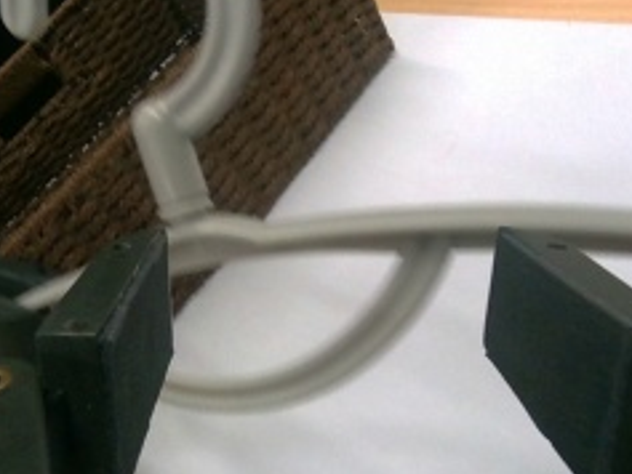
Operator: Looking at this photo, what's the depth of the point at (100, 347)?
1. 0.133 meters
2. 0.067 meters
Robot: 2
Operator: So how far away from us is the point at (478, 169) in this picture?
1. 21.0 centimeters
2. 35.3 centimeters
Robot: 2
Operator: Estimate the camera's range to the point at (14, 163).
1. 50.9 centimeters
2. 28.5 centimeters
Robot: 1
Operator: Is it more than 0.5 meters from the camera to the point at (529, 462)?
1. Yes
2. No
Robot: 2
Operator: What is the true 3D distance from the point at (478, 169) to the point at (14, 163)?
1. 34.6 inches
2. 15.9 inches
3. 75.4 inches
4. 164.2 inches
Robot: 2
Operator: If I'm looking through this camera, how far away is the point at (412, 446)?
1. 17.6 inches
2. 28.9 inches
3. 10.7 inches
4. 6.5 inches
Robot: 3
